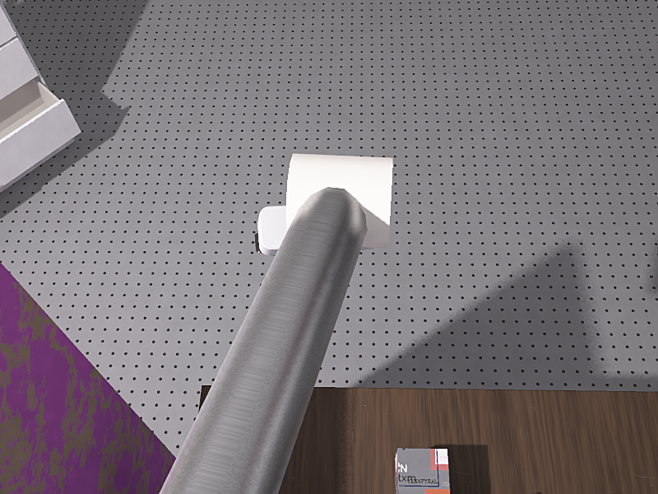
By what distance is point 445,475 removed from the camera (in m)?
0.940

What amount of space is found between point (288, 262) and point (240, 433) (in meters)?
0.152

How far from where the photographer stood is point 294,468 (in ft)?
3.352

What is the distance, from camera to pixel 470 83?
2.523 m

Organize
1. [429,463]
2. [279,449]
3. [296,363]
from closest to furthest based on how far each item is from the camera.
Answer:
[279,449] → [296,363] → [429,463]

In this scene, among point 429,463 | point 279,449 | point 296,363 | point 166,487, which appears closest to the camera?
point 166,487

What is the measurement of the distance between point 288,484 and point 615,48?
2.215 meters

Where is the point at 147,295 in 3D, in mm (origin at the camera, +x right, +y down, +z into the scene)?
(-554, 147, 2131)

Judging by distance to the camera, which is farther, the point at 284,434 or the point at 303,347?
the point at 303,347

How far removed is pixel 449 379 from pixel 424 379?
0.226ft

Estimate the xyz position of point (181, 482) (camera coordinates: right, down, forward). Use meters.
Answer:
(-0.078, 0.124, 0.367)

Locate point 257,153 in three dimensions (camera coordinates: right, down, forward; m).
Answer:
(-0.247, -0.320, 2.395)

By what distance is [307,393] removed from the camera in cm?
44.1

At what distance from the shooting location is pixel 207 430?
39.3 centimetres

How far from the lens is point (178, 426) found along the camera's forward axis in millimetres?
1920

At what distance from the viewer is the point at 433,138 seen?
240.0cm

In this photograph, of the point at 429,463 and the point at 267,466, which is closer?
the point at 267,466

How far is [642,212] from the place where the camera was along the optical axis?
2219 millimetres

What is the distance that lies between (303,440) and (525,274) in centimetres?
126.7

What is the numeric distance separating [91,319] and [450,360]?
3.505ft

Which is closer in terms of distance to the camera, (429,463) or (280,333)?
(280,333)

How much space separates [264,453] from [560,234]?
1.961 metres

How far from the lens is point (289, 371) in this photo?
0.431 meters
